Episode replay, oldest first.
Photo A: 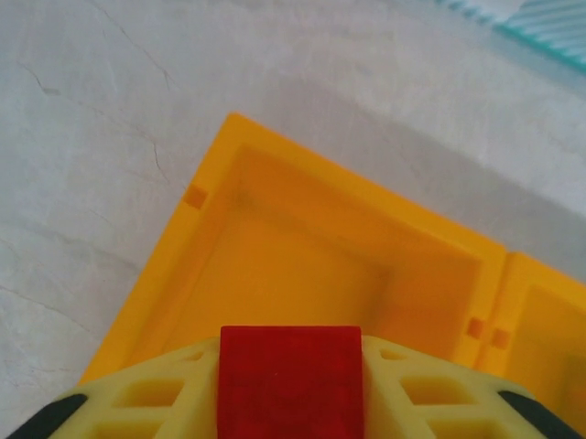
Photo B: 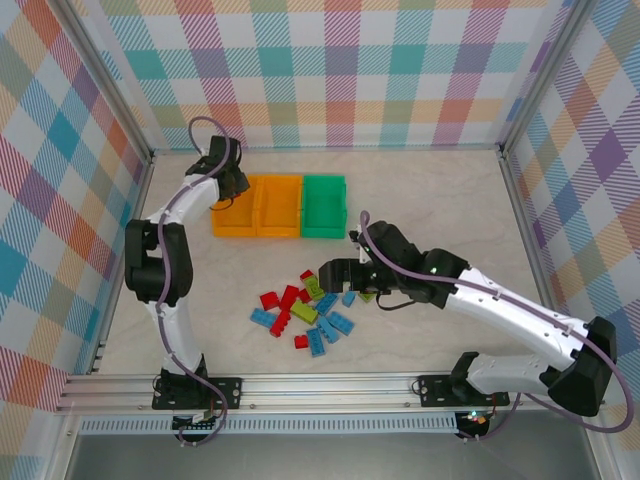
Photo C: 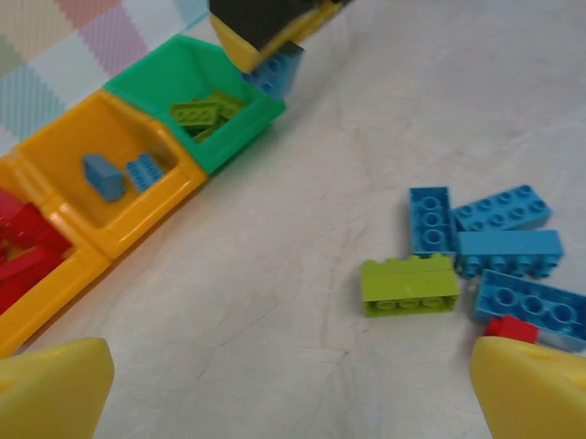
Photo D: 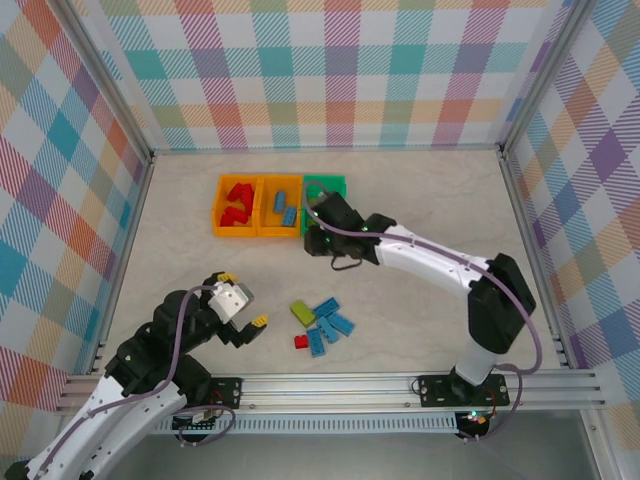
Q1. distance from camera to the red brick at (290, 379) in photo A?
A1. Around 73mm.

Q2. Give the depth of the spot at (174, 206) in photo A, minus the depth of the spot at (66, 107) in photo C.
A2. -385mm.

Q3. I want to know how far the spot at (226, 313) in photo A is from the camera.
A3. Around 190mm.

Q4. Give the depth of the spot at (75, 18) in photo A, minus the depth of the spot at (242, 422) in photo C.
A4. -39mm.

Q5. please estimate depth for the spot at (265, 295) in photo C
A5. Around 303mm.

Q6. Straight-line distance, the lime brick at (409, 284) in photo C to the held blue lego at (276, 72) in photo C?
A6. Around 167mm.

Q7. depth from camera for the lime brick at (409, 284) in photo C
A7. Around 247mm.

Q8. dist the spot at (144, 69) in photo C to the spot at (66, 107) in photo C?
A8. Around 241mm.

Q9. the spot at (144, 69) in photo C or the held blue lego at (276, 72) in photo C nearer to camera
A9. The held blue lego at (276, 72) in photo C.

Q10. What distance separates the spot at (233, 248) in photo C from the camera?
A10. Around 339mm.

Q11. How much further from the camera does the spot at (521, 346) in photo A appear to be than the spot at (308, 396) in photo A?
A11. Around 136mm.

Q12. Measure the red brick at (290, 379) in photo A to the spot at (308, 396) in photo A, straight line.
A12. Around 5mm.

